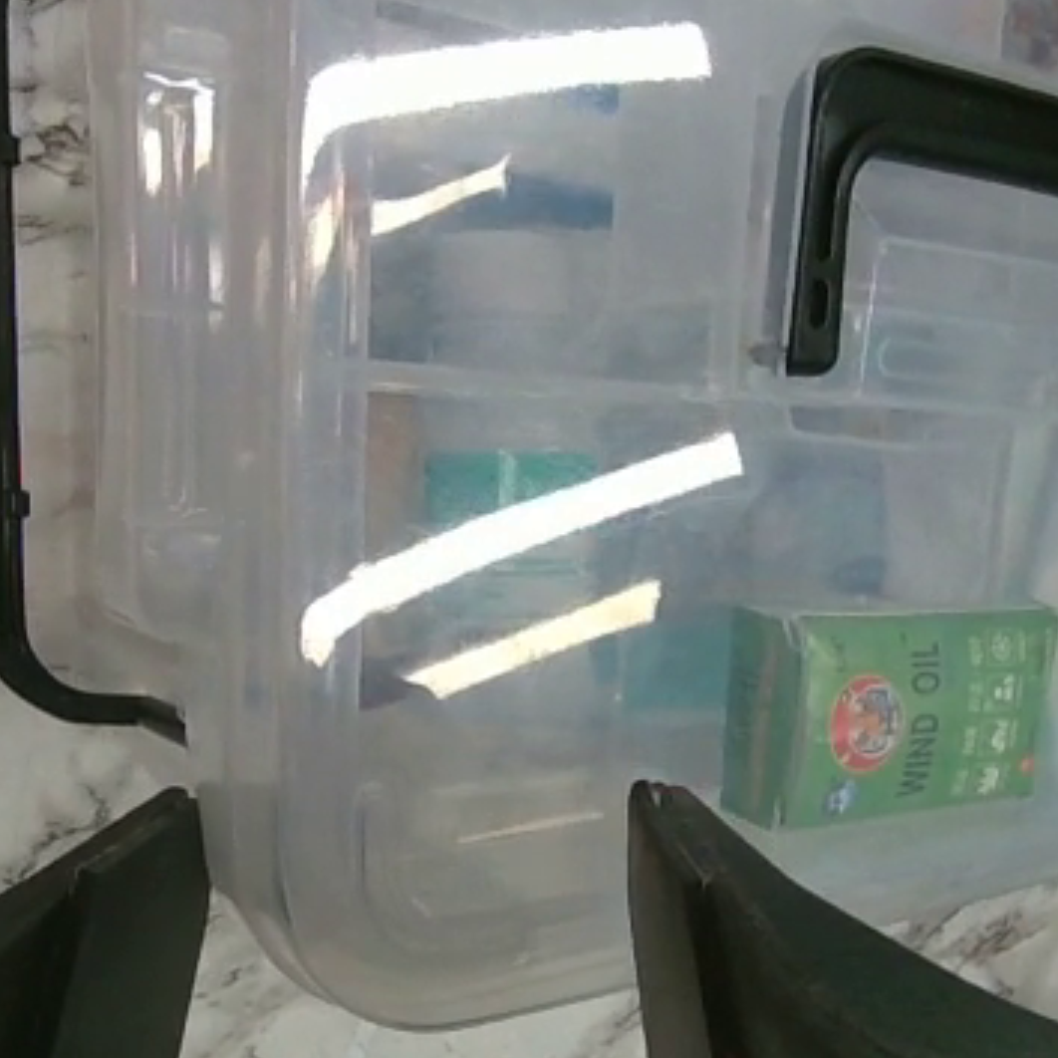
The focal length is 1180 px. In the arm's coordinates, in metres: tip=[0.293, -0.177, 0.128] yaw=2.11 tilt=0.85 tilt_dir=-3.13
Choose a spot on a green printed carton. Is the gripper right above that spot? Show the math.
Green printed carton: at (889, 712)
Spot straight below the gripper: (414, 812)
Gap right in the image ≈ 0.077 m
Gap up in the image ≈ 0.005 m
Image right, in the arm's axes = (cos(yaw), sin(yaw)) = (cos(2.11), sin(2.11)) = (-0.513, 0.858)
Image up, in the arm's axes = (-sin(yaw), cos(yaw)) = (-0.858, -0.513)
Move = gap right × image right + gap up × image up = 0.077 × (-0.513, 0.858) + 0.005 × (-0.858, -0.513) = (-0.044, 0.064) m
New position = tip + move = (0.293, -0.177) + (-0.044, 0.064) = (0.249, -0.113) m
Distance to move = √((-0.044)² + 0.064²) = 0.078 m
Lined up (within 0.02 m)? 0.078 ≥ 0.02, so no
